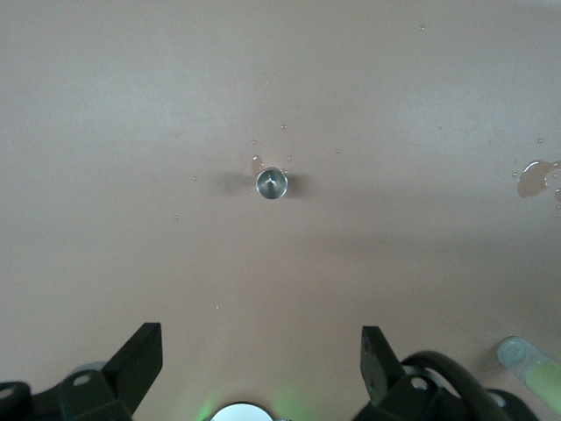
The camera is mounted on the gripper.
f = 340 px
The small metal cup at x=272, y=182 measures 0.05 m across.
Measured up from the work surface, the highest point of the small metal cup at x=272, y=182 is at 0.11 m.
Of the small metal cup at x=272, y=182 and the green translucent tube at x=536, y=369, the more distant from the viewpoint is the green translucent tube.
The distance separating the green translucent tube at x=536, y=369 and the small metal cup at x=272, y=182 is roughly 0.63 m.
